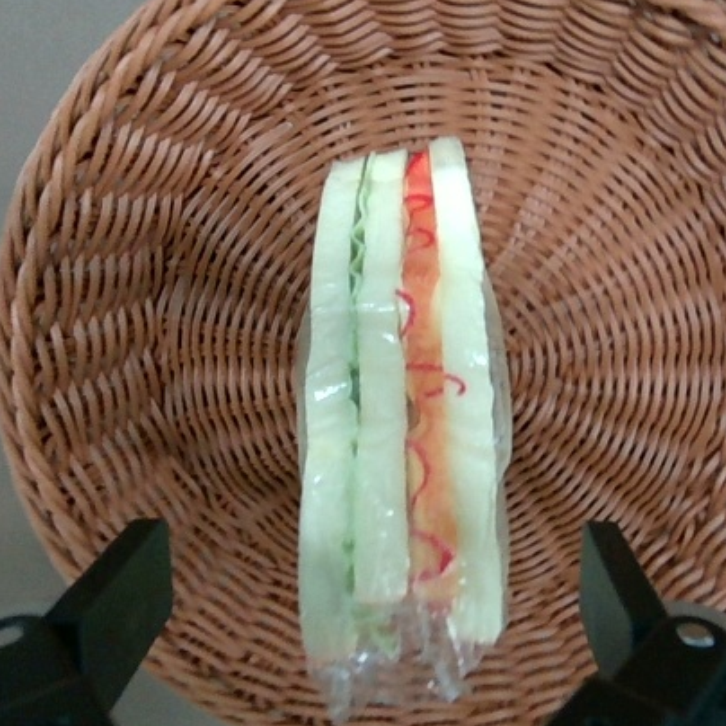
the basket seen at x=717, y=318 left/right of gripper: right
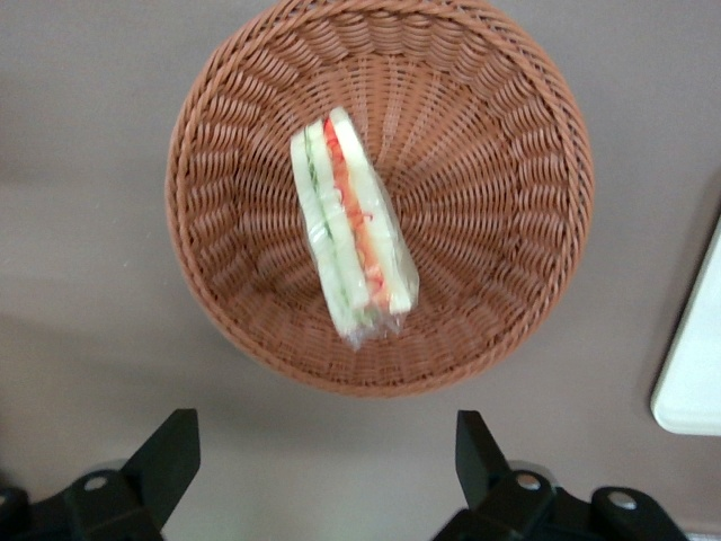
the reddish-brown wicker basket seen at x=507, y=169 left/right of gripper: right
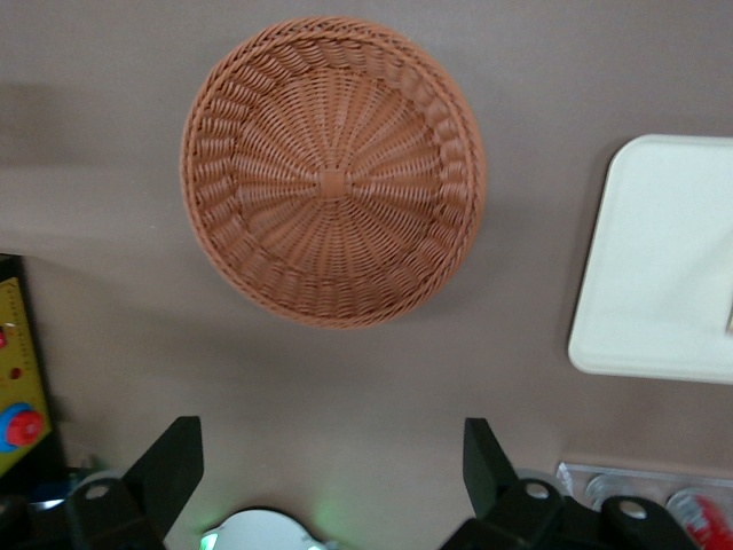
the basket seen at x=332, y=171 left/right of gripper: left
